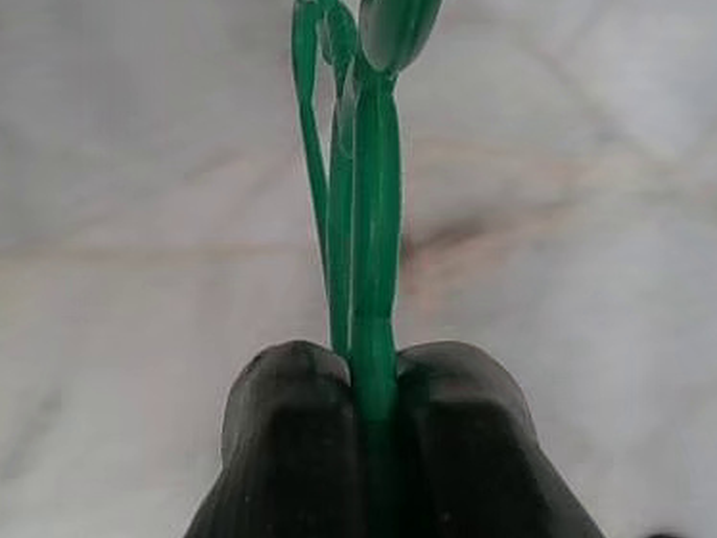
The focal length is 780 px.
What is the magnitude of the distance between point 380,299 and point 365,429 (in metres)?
0.017

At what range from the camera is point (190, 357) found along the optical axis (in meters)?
0.632

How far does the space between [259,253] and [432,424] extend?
1.956 ft

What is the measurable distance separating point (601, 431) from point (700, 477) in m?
0.092

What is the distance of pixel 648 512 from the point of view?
65.0cm

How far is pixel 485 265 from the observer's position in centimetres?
67.9

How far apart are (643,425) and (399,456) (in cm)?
64.8

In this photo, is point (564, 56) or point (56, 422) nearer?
point (56, 422)

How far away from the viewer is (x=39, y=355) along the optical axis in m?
0.623

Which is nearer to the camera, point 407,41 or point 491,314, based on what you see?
point 407,41

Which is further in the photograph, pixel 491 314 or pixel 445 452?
pixel 491 314

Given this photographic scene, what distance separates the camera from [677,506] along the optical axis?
0.653 meters

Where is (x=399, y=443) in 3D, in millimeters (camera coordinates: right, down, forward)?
(4, 17, 73)

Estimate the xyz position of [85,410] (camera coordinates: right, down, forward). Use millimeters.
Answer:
(-223, 116, 615)

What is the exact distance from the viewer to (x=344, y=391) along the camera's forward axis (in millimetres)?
76

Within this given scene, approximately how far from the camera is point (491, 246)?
68.3 centimetres

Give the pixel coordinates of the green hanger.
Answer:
(355,154)

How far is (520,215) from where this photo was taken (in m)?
0.691
